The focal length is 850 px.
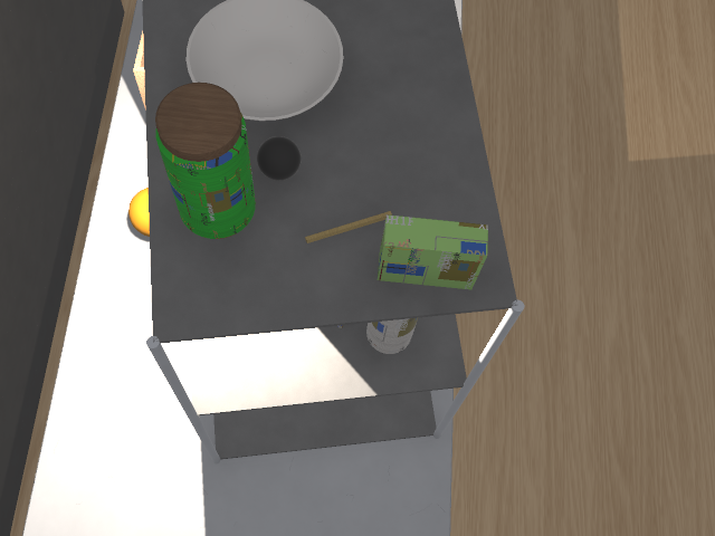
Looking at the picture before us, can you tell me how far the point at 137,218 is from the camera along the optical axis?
4.172 feet

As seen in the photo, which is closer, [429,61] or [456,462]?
[429,61]

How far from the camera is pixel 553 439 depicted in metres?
2.142

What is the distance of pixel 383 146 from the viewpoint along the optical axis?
0.801m

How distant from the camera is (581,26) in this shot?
2662 millimetres

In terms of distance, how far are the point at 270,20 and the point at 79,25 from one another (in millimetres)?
1541

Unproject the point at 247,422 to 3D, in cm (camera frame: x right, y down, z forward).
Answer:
(-15.6, 22.0, 121.4)

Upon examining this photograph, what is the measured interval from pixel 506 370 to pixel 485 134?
71.1cm

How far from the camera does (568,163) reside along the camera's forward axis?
2.463 metres

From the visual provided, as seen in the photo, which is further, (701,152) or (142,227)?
(701,152)

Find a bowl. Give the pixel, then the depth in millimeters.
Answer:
(267,55), 831 millimeters

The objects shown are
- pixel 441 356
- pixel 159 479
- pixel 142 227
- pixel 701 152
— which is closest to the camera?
pixel 441 356

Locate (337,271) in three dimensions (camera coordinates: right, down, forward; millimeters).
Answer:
(-17, 3, 749)

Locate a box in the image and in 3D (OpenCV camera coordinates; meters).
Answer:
[432,251], at (0.060, -0.013, 0.682)

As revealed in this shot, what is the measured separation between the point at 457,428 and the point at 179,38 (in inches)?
59.34

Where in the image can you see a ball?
(278, 158)

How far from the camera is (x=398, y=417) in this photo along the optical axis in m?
1.228

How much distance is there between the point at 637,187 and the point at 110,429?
1751mm

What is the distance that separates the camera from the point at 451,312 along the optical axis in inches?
29.09

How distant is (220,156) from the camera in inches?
25.10
